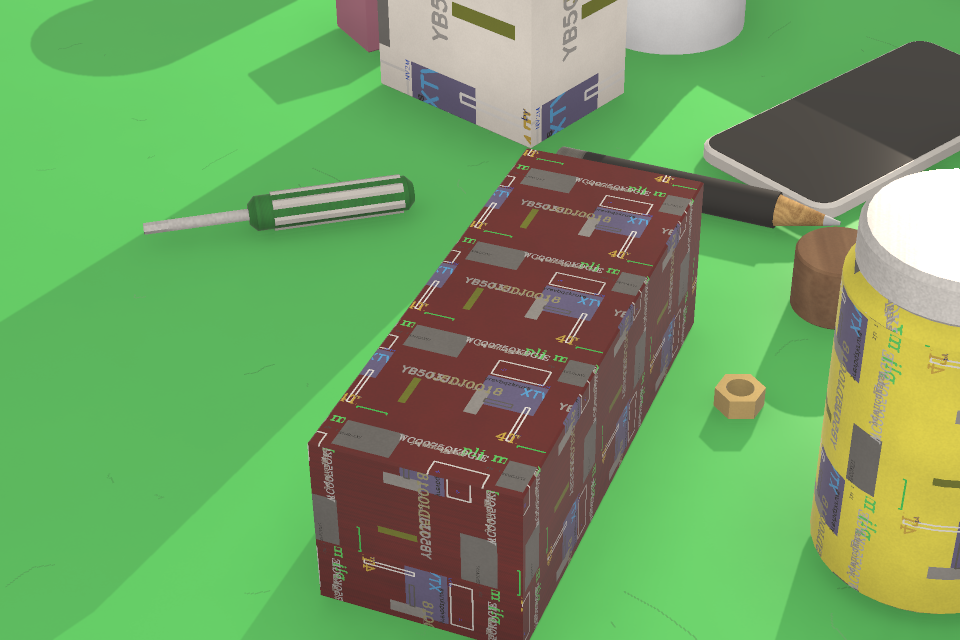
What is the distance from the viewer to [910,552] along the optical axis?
55.0 cm

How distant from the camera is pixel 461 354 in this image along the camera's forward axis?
57.6 centimetres

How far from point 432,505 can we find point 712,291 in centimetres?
22.0

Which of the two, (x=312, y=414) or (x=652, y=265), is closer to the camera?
(x=652, y=265)

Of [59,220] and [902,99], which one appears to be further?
[902,99]

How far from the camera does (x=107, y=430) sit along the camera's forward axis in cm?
65.0

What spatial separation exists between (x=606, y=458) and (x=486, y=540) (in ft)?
0.279

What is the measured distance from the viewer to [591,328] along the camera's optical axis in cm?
58.7

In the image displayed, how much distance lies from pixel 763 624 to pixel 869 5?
1.481ft

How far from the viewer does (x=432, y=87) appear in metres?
0.835

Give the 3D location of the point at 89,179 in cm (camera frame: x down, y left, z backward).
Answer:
(-6.2, 17.2, -79.2)

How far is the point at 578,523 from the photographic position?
0.590 m

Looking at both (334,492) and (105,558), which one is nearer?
(334,492)

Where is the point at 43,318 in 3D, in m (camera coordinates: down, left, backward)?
(-0.001, 0.172, -0.707)

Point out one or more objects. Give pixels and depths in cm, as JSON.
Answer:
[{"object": "screwdriver", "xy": [309, 206], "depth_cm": 74.9}, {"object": "box", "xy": [507, 398], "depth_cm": 55.7}]

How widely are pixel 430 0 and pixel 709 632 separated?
356 mm

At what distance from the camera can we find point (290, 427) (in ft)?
2.133

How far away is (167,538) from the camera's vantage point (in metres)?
0.603
